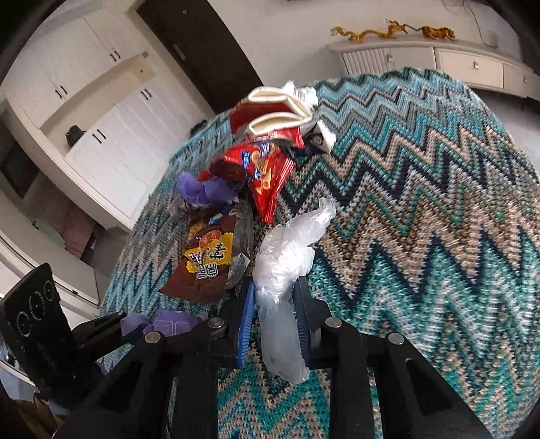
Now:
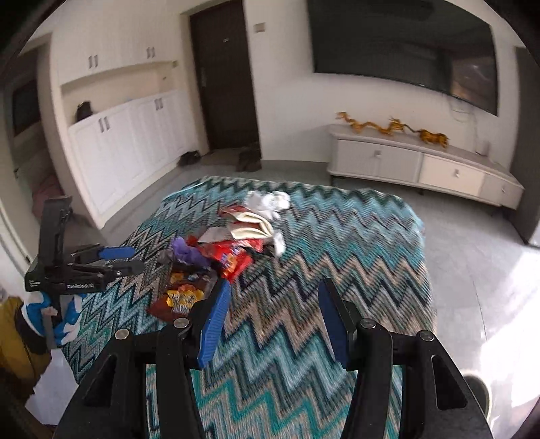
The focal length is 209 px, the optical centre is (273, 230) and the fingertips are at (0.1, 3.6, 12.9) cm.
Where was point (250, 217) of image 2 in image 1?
[269, 95]
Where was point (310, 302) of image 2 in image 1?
[405, 196]
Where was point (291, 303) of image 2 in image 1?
[377, 207]
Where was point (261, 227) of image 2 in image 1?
[290, 106]
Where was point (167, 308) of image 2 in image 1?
[190, 276]
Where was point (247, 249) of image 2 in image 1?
[281, 145]
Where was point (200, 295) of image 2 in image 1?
[230, 239]
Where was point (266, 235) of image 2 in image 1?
[301, 119]
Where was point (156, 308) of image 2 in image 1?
[175, 282]
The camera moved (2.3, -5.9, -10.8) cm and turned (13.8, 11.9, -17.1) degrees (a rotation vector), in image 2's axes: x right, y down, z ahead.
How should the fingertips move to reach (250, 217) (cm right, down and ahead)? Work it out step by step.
Same point in image 1: (269, 95)
Lens distortion: too large to triangulate
Estimated depth ≈ 28.2 cm
Right of the camera = (x − centre x) × depth / focal length = (250 − 273) × 28.2 / 209 = -3.1 cm
Down from the camera = (y − centre y) × depth / focal length = (217 − 230) × 28.2 / 209 = -1.8 cm
Offset = (right, down, depth) − fingertips = (-3.1, -1.8, 28.2) − (0.1, 3.6, 12.9) = (-3.2, -5.4, 15.3) cm
Would closing now pinch that exact spot? no
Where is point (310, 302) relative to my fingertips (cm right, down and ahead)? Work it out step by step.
Same point in image 1: (405, 196)
Lens distortion: too large to triangulate
Estimated depth ≈ 26.4 cm
Right of the camera ≈ 4.8 cm
Down from the camera ≈ 9.6 cm
Offset = (right, down, depth) − fingertips = (4.8, 9.6, 26.4) − (0.1, 3.6, 12.9) = (4.7, 6.0, 13.5) cm
Would closing now pinch that exact spot? no
